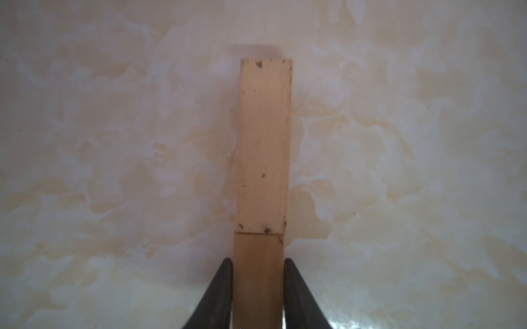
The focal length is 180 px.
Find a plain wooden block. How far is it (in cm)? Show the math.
Position in the image: (258, 249)
Endpoints: (233, 280), (283, 282)
Span in the image = sqrt((283 - 233)^2 + (282 - 280)^2) = 50 px
True span ≈ 2.2 cm
Distance from the camera = focal length * true span / span in the image = 180 * 2.2 / 50 = 7.9 cm
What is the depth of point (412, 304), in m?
0.098
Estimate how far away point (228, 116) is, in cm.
10.0
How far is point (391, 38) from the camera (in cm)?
9.7
